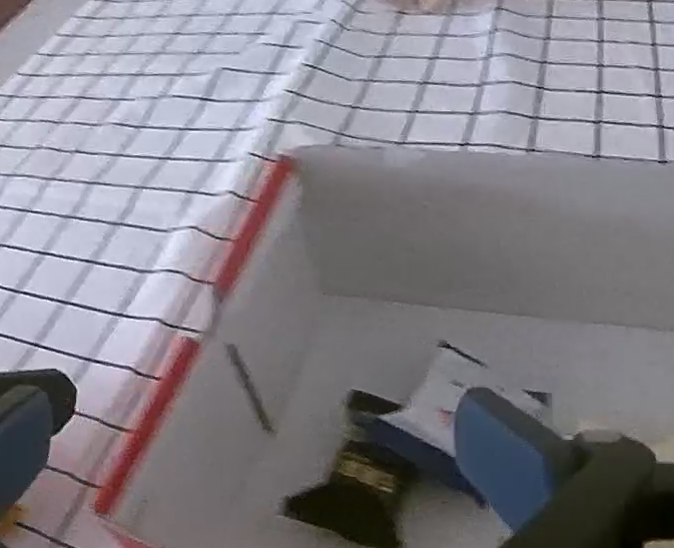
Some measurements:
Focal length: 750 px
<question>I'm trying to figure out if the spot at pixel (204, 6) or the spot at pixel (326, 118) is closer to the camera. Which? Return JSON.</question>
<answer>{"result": "spot at pixel (326, 118)"}</answer>
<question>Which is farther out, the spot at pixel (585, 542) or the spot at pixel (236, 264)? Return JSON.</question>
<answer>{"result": "spot at pixel (236, 264)"}</answer>
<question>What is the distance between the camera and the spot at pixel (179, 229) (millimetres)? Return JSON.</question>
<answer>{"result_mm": 506}</answer>
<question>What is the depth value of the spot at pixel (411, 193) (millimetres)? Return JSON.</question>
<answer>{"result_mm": 365}</answer>
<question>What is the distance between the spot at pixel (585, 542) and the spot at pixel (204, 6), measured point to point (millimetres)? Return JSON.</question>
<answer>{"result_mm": 764}</answer>
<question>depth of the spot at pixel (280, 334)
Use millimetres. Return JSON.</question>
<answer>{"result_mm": 380}</answer>
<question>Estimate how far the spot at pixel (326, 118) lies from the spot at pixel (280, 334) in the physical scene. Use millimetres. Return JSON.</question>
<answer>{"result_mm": 234}</answer>
